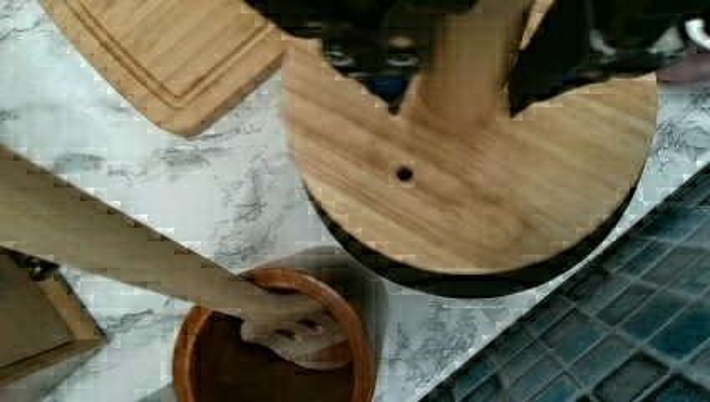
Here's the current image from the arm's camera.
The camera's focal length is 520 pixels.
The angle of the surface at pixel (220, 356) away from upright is 2 degrees.
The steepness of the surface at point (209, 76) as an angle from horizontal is 0 degrees.
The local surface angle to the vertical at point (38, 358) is 0 degrees.
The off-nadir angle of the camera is 6 degrees.
